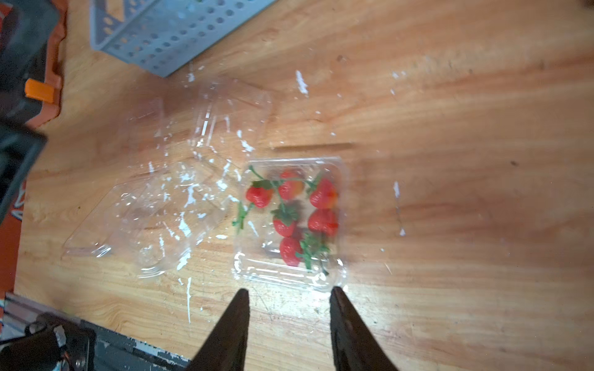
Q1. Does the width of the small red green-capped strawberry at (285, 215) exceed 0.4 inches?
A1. Yes.

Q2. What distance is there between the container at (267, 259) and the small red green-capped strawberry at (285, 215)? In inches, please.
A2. 1.9 inches.

